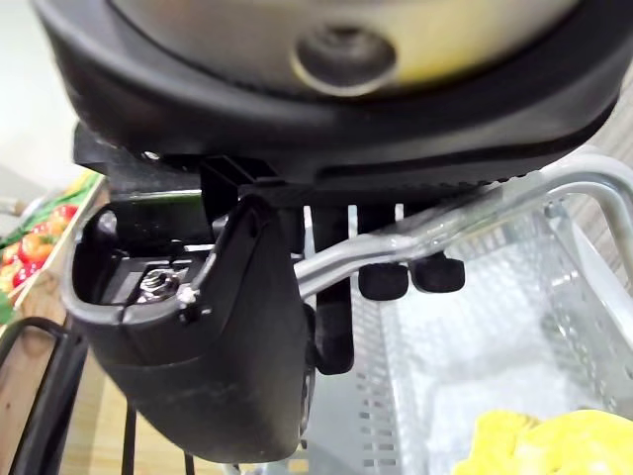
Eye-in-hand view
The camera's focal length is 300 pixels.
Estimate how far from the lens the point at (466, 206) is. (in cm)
9.5 cm.
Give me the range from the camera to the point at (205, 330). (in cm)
4.8 cm.
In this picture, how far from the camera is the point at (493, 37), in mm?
40 mm.
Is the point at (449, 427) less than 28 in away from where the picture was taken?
Yes.
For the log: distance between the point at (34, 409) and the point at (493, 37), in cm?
47.4 cm.
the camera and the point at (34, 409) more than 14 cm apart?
Yes.
